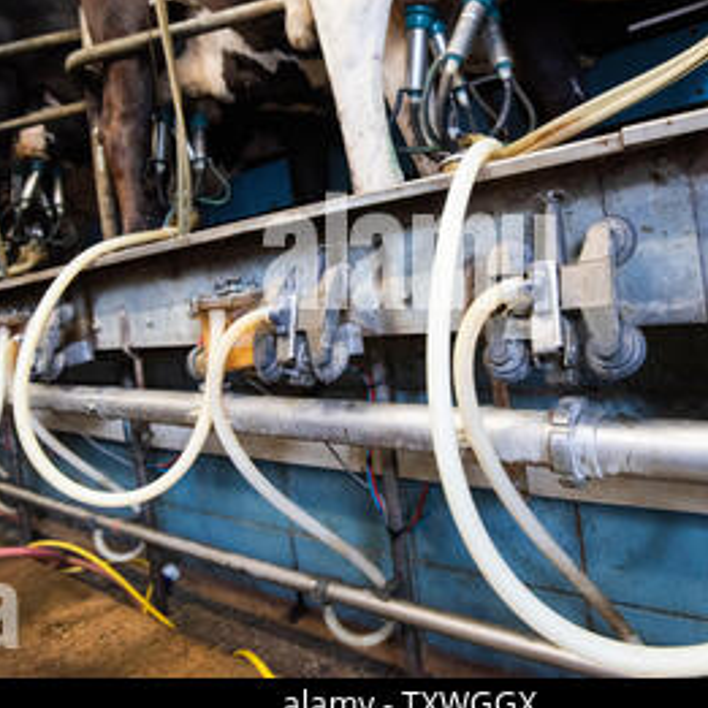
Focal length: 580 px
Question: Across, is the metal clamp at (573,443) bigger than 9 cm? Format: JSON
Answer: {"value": false}

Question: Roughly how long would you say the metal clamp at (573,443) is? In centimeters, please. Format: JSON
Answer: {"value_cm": 11.3}

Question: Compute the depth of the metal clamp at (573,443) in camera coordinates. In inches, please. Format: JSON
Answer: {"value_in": 29.5}

